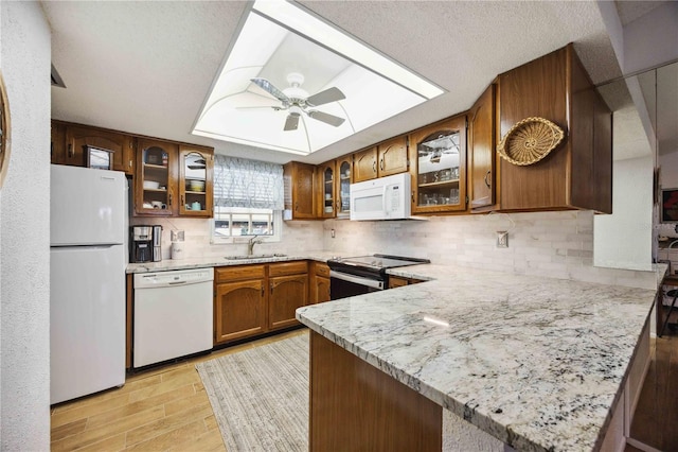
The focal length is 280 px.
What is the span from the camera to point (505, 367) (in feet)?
2.17

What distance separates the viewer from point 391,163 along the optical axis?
9.17 feet

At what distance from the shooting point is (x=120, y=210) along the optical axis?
2.13m

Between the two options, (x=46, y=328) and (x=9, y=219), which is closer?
(x=9, y=219)

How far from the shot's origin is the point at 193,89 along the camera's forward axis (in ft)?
5.89

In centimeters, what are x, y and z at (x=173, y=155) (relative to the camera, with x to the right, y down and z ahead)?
(-169, -72, 284)

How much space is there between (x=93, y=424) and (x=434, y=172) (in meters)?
3.04

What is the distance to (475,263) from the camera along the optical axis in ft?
7.90

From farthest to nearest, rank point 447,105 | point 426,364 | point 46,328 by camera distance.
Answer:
point 447,105
point 46,328
point 426,364

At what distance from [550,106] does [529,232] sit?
38.9 inches

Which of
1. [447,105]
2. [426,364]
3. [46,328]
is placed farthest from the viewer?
[447,105]

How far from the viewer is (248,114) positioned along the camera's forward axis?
2822 mm

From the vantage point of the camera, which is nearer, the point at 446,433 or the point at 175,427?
the point at 446,433

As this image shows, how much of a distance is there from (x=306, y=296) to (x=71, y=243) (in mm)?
2196

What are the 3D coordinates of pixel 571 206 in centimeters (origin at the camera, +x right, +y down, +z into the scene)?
(117, -10, 140)

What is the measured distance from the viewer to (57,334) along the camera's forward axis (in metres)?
1.90

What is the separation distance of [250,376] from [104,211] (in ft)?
5.57

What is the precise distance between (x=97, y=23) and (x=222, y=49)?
51 centimetres

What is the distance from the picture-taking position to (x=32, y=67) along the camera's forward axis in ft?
3.64

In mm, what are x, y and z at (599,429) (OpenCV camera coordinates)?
(421, 329, 450)

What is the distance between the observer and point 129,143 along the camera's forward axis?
2586 mm

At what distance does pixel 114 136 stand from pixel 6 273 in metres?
2.06
